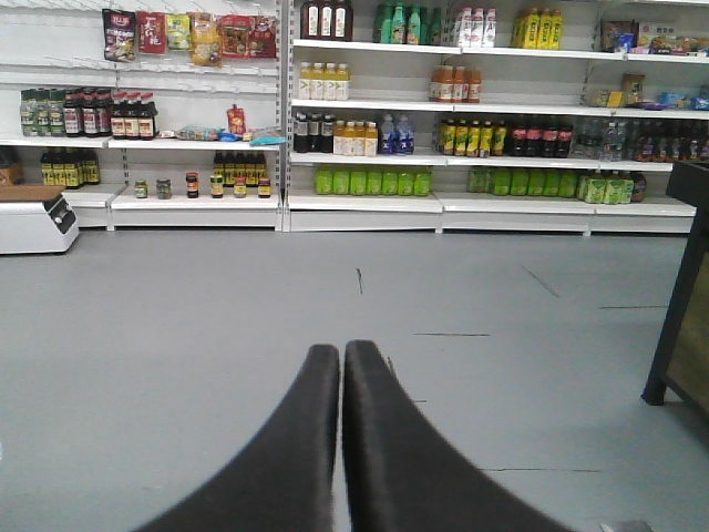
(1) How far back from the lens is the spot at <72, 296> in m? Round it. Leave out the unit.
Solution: 2.2
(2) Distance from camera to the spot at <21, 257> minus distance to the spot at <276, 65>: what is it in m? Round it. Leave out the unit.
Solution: -0.6
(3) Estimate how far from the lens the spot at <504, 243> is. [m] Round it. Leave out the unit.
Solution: 3.0
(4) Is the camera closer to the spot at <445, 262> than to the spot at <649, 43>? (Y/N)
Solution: Y
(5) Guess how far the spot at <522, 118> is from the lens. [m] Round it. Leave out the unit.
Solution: 3.2
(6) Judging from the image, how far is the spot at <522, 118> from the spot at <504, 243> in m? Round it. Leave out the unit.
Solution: 0.8
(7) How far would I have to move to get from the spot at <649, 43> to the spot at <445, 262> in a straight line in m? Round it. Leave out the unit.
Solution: 1.8
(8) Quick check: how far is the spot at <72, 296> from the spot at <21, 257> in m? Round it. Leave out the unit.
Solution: 0.6
